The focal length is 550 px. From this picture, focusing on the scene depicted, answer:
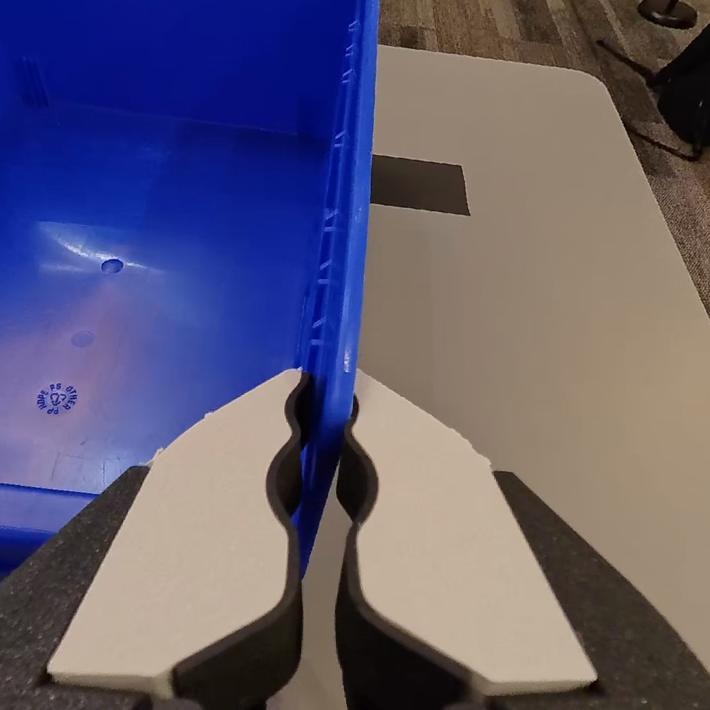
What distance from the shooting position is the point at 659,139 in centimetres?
196.5

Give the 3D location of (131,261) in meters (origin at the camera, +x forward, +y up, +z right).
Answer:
(0.262, 0.042, -0.107)

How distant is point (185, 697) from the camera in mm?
57

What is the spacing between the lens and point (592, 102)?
1.417 feet

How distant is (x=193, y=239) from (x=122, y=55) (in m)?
0.123

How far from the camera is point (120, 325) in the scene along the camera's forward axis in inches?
9.32

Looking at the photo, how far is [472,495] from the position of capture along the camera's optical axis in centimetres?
8.8

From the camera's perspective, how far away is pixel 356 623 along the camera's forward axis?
0.066m

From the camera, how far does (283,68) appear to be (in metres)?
0.322

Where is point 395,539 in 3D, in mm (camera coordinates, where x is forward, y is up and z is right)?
(78, -28, 6)

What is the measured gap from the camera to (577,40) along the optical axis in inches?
94.21

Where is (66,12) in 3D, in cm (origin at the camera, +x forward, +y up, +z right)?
(30.4, 17.5, -15.2)

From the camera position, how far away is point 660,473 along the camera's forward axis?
230mm
